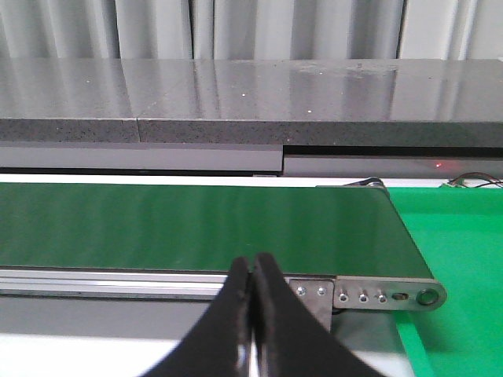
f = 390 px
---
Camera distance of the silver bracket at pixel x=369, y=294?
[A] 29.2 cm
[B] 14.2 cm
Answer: A
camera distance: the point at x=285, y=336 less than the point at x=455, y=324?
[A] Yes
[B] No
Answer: A
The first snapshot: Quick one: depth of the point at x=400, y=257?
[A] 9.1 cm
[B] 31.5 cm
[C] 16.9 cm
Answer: B
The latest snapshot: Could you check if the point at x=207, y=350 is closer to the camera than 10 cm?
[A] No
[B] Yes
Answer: B
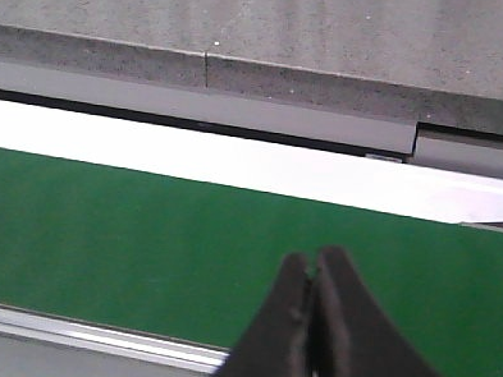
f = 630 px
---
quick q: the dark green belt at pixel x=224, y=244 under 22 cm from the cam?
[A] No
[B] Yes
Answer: A
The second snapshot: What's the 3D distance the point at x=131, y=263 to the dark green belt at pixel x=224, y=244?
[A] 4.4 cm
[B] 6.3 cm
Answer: B
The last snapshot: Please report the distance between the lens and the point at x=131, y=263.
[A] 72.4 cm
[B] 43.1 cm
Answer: B
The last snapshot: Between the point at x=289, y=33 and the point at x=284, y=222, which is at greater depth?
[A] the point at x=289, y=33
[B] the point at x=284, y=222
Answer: A
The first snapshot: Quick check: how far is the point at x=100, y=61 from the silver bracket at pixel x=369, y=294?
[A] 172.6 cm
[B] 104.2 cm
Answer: B
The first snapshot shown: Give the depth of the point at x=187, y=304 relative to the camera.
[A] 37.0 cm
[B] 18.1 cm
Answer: A
